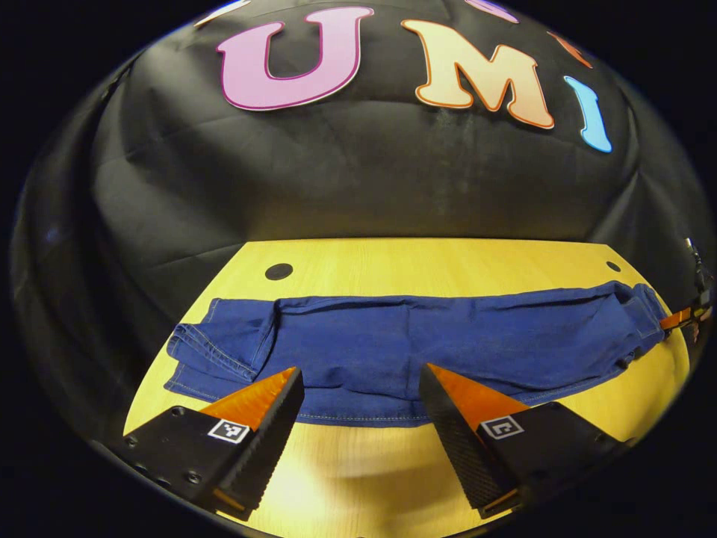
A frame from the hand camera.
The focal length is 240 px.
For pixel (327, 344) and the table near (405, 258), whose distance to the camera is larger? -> the table near (405, 258)
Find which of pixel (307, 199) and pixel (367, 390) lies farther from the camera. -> pixel (307, 199)
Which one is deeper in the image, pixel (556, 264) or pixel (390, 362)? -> pixel (556, 264)
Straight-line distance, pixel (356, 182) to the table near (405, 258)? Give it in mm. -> around 190 millimetres
